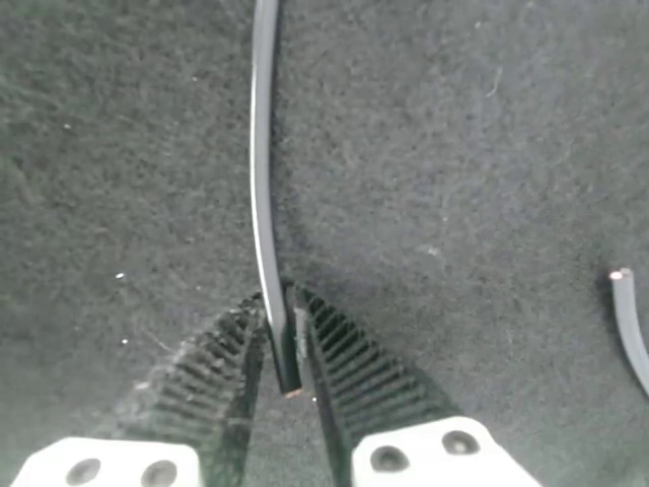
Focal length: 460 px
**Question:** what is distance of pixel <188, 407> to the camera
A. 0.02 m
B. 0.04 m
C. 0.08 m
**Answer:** C

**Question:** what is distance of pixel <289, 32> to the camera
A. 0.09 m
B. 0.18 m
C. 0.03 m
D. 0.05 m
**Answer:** A

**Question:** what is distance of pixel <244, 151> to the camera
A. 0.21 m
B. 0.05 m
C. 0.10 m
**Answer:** C

